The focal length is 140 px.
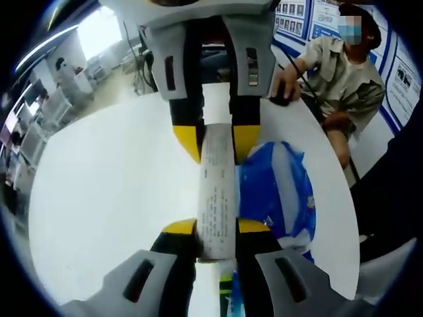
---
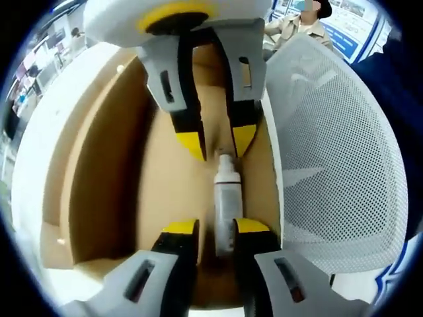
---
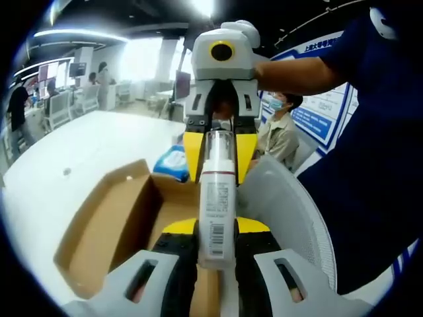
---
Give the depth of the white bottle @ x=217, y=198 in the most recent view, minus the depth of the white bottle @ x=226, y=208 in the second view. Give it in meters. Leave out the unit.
-0.02

